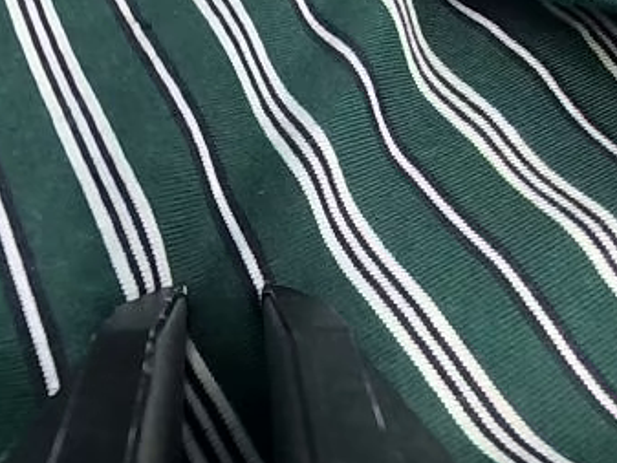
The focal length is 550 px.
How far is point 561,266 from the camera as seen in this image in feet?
0.375

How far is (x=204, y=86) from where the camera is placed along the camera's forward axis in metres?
0.121

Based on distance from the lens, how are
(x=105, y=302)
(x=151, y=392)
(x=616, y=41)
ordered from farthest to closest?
(x=616, y=41) → (x=105, y=302) → (x=151, y=392)

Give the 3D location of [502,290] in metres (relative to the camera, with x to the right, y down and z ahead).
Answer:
(0.035, 0.011, 0.110)

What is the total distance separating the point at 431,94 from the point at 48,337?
0.306ft

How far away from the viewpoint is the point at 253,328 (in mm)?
97

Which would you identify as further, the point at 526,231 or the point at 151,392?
the point at 526,231

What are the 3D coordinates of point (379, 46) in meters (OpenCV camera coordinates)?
(0.015, -0.040, 0.133)

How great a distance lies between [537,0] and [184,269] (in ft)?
0.335

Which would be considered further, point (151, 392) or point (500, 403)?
point (500, 403)

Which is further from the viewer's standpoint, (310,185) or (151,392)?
(310,185)

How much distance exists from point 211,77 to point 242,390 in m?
0.068

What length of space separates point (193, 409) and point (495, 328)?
0.056m

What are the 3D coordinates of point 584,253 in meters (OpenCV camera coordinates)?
(0.051, 0.005, 0.117)

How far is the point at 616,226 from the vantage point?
4.81 inches

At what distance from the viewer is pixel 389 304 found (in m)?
0.105

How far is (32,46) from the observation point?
0.119 meters

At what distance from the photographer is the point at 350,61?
0.429 ft

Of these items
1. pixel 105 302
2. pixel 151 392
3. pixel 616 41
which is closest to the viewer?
pixel 151 392

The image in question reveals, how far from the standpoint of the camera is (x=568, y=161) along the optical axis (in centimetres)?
12.7

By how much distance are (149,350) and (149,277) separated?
33 millimetres

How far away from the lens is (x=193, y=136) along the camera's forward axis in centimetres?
11.4

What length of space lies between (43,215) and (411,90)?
8.1 cm
